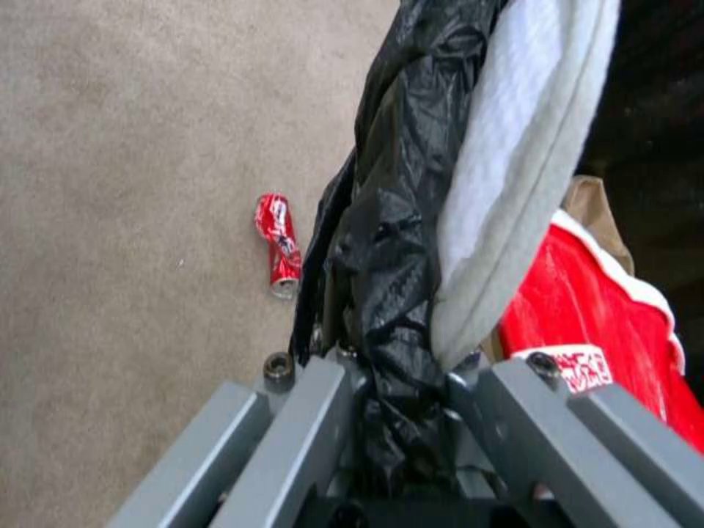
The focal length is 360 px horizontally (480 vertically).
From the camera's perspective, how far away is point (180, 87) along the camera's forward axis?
65.7 centimetres

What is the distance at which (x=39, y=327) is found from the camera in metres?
0.43

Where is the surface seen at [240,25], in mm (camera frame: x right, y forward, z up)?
(-259, 829, 414)

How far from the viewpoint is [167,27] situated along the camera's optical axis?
0.70 m

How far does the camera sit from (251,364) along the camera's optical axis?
1.857 ft

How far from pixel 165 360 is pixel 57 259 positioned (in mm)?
166

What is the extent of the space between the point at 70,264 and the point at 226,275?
206 mm

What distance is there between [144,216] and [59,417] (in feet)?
0.74

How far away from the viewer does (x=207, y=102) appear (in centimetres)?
67.9

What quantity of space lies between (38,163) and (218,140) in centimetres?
26.3

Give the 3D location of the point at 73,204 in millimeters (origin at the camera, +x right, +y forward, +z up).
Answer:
(-386, 494, 60)

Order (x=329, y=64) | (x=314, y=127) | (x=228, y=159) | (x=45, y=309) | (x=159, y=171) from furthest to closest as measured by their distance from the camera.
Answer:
(x=329, y=64) → (x=314, y=127) → (x=228, y=159) → (x=159, y=171) → (x=45, y=309)

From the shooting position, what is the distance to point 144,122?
594 millimetres

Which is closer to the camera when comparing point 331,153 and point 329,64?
point 331,153

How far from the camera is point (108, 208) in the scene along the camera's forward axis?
51.7cm

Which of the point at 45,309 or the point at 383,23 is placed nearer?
the point at 45,309

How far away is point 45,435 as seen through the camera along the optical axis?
412 mm

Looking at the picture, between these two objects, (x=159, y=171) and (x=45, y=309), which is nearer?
(x=45, y=309)

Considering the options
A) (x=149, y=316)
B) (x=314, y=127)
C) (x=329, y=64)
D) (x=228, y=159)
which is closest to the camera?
(x=149, y=316)

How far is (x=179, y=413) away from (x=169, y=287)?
14.0 centimetres

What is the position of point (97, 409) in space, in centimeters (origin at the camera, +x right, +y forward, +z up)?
(-31.8, 44.4, -13.8)

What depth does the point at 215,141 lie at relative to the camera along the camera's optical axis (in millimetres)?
656

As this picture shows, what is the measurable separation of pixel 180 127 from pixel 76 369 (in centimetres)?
33.5
